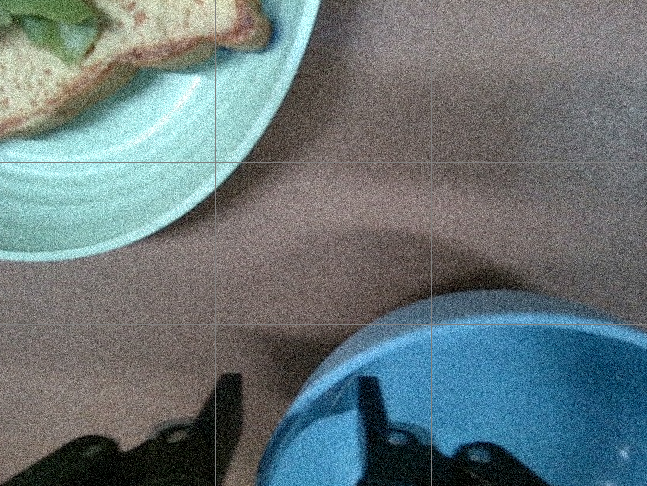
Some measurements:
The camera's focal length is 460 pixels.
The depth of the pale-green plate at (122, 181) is 6 in.
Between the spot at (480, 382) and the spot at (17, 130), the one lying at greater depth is the spot at (480, 382).
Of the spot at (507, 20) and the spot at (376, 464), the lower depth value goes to the spot at (376, 464).
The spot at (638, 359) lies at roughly 5 in from the camera.
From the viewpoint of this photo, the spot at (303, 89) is 6 in away.
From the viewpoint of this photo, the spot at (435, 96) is 6 in away.
